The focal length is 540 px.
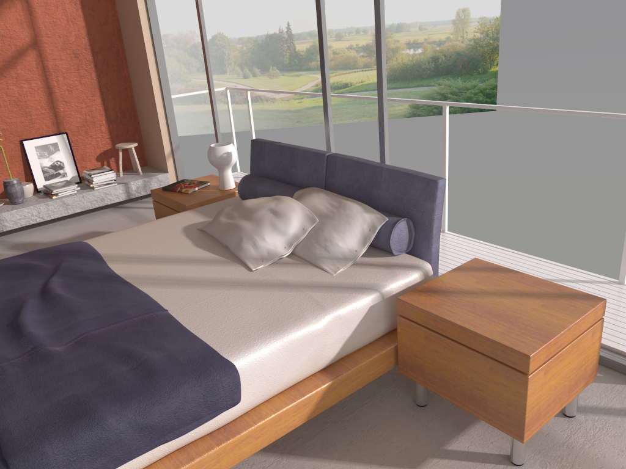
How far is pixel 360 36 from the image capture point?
841 inches

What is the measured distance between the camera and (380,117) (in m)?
3.42

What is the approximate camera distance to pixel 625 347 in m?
2.69

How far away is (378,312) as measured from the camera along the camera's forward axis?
2.42 m

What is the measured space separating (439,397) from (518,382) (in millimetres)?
676

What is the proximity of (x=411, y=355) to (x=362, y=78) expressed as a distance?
20.8 metres

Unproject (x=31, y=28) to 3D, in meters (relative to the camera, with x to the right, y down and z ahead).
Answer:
(-2.79, -2.04, 5.36)

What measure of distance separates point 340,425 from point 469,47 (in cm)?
2163

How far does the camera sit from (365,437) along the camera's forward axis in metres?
2.36

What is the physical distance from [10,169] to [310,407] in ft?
15.6

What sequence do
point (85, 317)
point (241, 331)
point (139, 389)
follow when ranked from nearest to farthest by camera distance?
point (139, 389), point (241, 331), point (85, 317)

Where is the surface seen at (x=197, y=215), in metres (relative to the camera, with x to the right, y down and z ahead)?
(-0.77, -0.13, 3.60)

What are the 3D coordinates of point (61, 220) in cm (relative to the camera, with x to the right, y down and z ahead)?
(-261, -15, 563)

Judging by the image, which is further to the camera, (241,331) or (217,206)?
(217,206)

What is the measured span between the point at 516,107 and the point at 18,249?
14.2ft

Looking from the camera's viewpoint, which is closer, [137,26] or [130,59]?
[137,26]

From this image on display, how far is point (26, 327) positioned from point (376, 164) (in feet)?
6.07

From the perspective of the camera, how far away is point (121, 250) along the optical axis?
3119mm

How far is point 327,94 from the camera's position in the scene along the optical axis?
371 cm

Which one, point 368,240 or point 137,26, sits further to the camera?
point 137,26

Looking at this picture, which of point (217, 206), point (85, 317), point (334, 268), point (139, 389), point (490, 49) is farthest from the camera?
point (490, 49)

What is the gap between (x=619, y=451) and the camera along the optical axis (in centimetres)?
217

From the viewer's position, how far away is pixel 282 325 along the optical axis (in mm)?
2191
